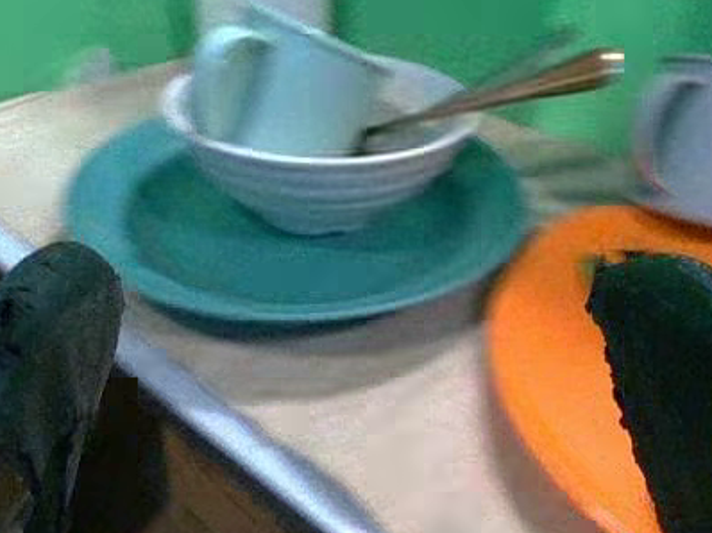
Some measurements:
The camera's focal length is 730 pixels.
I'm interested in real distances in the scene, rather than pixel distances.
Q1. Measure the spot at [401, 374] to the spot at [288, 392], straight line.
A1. around 4.4 centimeters

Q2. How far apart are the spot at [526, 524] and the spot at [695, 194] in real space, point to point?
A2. around 19.0 centimeters

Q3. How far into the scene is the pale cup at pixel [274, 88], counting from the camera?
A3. around 31.0 centimeters

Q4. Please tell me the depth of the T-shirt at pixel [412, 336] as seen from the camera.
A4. not visible

